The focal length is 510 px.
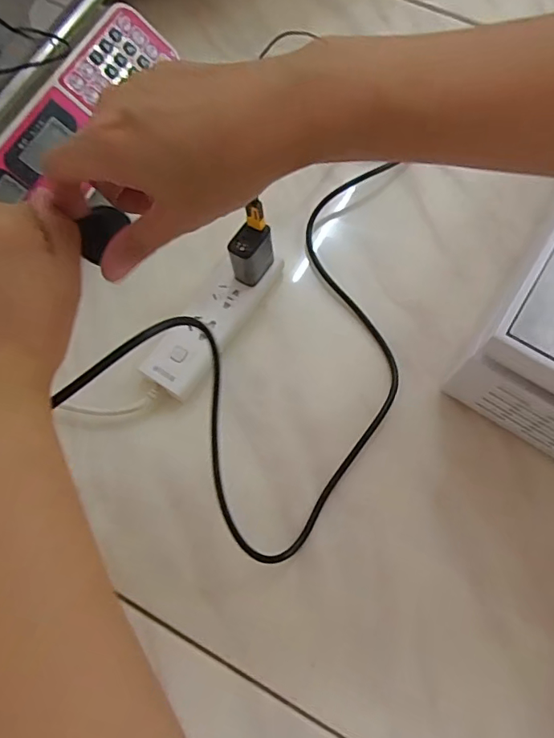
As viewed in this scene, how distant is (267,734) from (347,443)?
0.24 m

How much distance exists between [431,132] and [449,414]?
1.084ft

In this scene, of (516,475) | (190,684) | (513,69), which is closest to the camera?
(513,69)

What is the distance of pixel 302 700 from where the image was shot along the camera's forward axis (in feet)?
1.34

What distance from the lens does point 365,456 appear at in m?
0.48

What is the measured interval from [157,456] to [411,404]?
0.815 feet

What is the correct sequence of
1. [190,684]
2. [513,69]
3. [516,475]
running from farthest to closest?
[516,475] > [190,684] > [513,69]

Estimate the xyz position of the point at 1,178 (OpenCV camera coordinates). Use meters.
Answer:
(-0.260, -0.180, 0.476)

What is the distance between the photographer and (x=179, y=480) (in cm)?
47.5

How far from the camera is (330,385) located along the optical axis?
19.74 inches

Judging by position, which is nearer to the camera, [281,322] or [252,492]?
[252,492]

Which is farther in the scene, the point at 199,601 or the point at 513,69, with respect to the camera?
the point at 199,601

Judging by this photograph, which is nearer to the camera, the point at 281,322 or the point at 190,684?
the point at 190,684

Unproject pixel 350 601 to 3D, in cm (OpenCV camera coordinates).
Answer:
(6.3, 20.0, 43.5)

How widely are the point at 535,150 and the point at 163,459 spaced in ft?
1.26

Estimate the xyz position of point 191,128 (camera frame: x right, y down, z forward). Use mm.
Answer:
(-35, -98, 206)

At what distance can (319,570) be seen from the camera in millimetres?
440

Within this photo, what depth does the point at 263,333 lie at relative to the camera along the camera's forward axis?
1.671 ft

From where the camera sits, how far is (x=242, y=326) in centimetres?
50.2

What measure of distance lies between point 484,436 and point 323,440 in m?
0.15

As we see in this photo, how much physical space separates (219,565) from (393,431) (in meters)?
0.20

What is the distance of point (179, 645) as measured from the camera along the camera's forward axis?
1.379ft

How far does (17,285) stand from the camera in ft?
0.76
